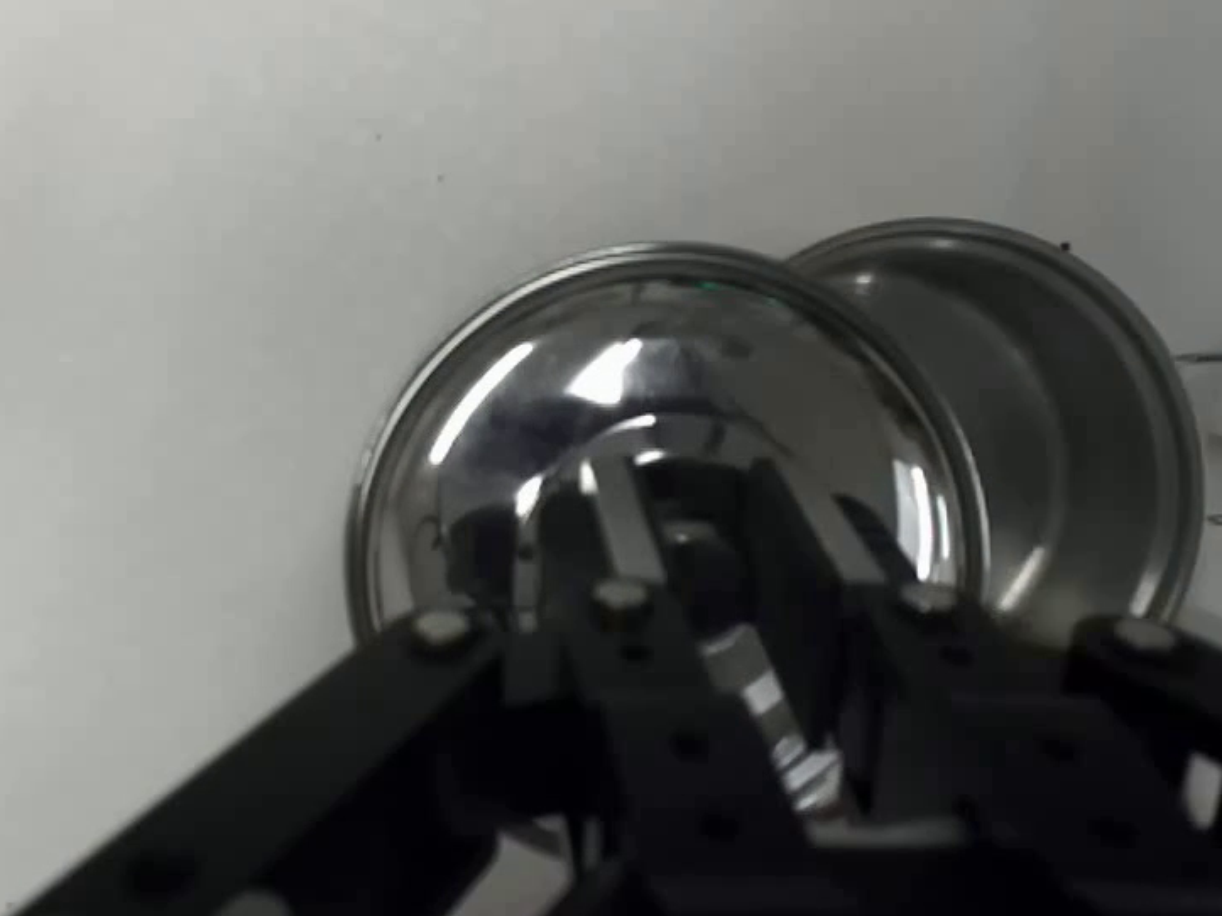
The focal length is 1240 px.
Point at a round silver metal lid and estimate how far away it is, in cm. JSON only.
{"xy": [663, 354], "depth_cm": 20.4}
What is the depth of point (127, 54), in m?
0.253
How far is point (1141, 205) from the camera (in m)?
0.260
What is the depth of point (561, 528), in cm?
15.7
